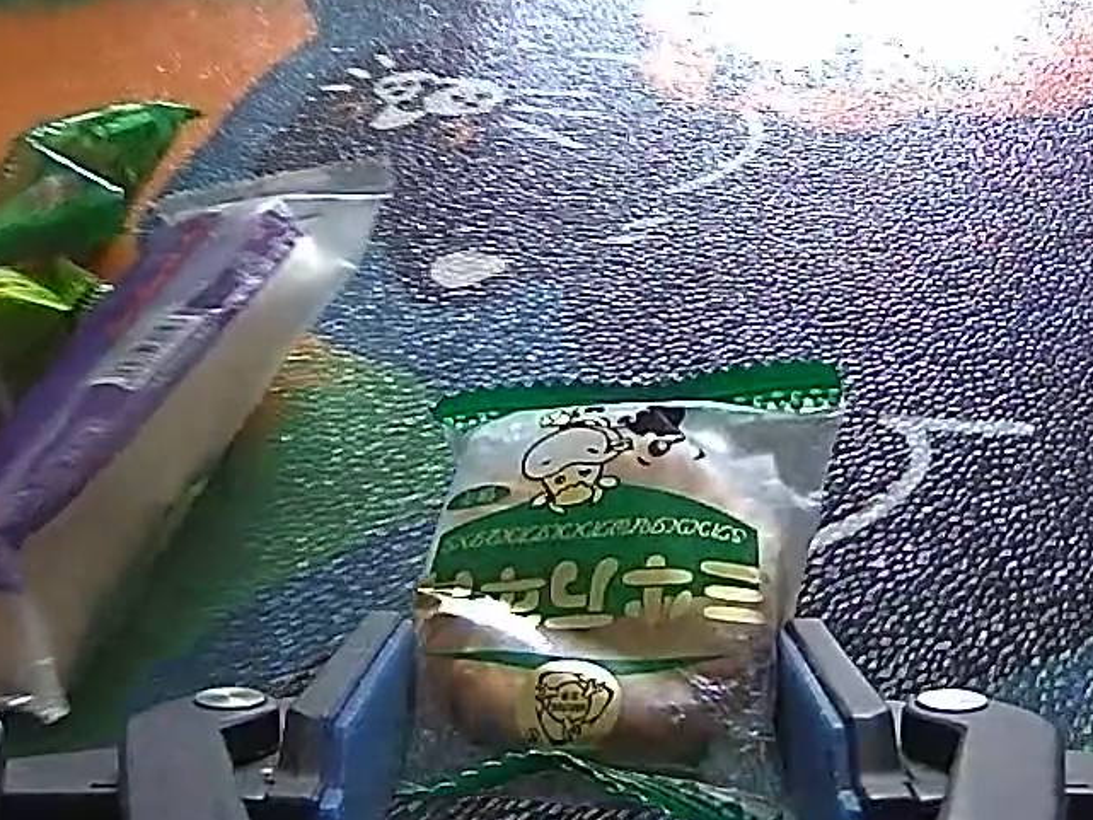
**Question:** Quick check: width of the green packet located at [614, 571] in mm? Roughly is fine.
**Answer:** 43 millimetres

